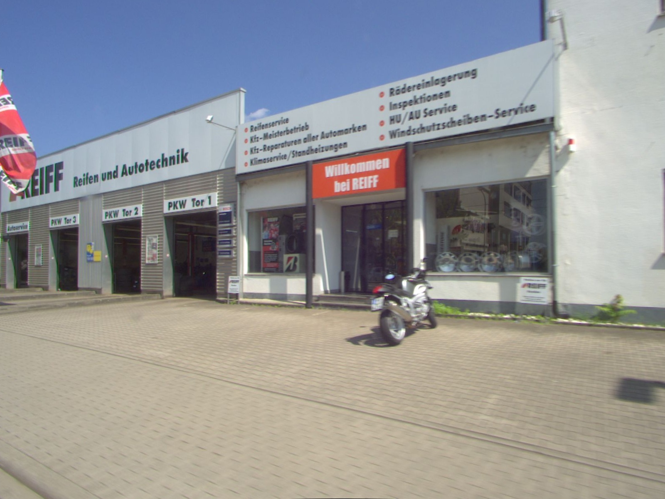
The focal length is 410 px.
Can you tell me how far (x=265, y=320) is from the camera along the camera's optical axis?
9.14 metres

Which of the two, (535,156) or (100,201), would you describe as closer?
(535,156)

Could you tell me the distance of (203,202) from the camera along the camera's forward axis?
1442cm

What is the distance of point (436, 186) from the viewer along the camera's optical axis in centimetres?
978

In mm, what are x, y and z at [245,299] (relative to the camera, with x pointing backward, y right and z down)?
(-12705, -2683, 1484)

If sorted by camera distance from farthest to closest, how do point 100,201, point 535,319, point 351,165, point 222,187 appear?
point 100,201, point 222,187, point 351,165, point 535,319

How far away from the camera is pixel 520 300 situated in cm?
858

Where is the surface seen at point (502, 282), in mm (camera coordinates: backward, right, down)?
(-8796, 3708, 700)

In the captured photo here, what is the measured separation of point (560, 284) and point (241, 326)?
659cm

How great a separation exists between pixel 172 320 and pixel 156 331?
49.3 inches

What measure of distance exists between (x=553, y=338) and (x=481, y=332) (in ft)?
3.73

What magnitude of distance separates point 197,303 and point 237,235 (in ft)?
7.90

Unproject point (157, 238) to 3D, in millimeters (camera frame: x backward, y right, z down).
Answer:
(-15842, -6731, -406)

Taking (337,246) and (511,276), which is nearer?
(511,276)

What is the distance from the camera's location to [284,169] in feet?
39.5

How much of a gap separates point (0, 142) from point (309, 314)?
9.83 m

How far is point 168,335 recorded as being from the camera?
7.82 m

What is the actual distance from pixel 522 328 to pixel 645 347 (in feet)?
6.26

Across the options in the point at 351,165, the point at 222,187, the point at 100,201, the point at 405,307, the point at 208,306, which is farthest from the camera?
the point at 100,201

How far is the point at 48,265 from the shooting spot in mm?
21026

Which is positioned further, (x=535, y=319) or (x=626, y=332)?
(x=535, y=319)

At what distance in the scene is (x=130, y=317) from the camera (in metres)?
10.0

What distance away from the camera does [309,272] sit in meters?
11.1
